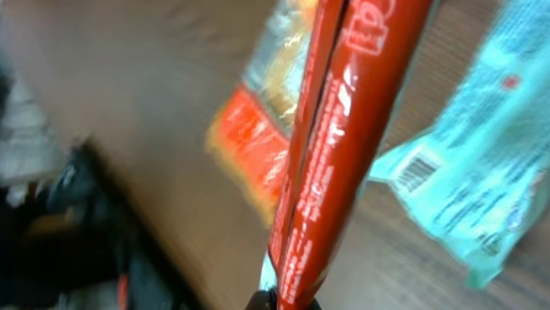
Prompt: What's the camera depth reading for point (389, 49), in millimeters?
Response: roughly 55 millimetres

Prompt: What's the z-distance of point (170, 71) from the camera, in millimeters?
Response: roughly 367 millimetres

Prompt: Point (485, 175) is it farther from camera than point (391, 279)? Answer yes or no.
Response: no

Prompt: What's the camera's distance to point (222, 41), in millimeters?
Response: roughly 318 millimetres

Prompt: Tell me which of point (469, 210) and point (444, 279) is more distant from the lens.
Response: point (444, 279)

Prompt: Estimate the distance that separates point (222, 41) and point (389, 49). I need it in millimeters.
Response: roughly 280 millimetres

